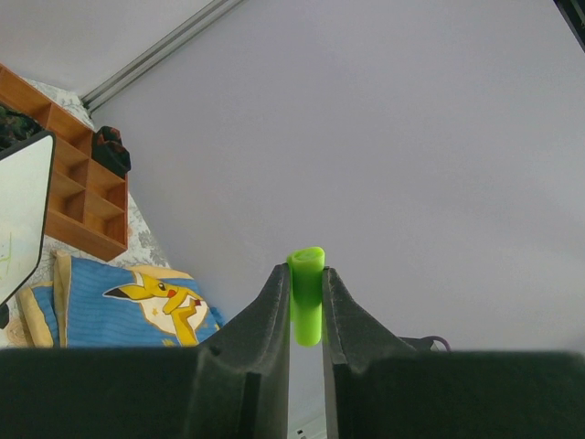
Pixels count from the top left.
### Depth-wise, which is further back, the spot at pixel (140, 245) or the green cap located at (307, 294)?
the spot at pixel (140, 245)

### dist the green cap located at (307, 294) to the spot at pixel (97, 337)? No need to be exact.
about 56 cm

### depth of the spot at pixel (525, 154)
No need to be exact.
about 75 cm

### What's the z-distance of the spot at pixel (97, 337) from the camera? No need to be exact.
about 58 cm

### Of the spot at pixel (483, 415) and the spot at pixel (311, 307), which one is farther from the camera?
the spot at pixel (311, 307)

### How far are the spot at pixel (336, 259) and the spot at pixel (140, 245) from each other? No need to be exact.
about 42 cm

